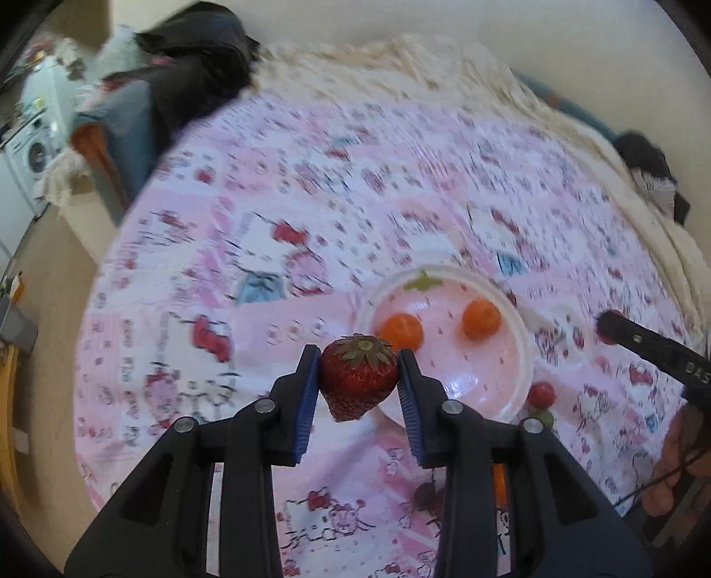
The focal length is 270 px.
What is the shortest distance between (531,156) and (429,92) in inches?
20.17

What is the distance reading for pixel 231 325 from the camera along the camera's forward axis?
23.5cm

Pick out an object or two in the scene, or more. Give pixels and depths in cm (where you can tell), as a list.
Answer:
- strawberry [358, 377]: 10.1 cm
- washing machine [36, 156]

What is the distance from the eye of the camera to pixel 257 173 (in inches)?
14.33

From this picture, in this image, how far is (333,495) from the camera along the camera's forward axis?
0.173 metres

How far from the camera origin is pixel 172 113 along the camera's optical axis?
14.13 inches

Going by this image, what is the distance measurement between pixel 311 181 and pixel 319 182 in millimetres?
13

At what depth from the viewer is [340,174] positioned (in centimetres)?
40.5

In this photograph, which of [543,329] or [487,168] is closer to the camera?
[543,329]

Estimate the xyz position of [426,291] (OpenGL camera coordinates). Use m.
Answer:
(0.080, -0.007, -0.306)

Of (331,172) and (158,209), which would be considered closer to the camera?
(158,209)

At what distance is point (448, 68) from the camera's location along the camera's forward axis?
3.098 feet

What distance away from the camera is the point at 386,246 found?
1.062 ft

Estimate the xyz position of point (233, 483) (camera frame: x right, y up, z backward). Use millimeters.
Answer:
(-29, -46, -46)

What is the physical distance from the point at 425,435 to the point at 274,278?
231 mm

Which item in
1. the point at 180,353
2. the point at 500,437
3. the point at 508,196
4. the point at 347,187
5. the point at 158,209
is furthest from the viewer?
the point at 508,196

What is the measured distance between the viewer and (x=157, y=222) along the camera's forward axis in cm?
26.0

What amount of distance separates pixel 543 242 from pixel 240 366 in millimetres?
452
